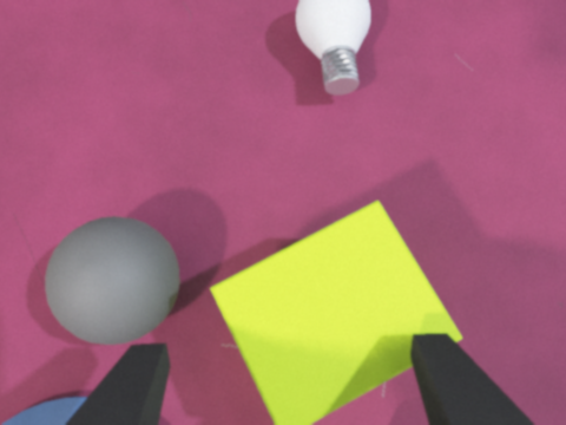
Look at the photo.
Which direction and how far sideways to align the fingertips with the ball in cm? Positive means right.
-5.2
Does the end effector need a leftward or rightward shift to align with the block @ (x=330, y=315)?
right
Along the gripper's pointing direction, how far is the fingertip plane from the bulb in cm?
10.6
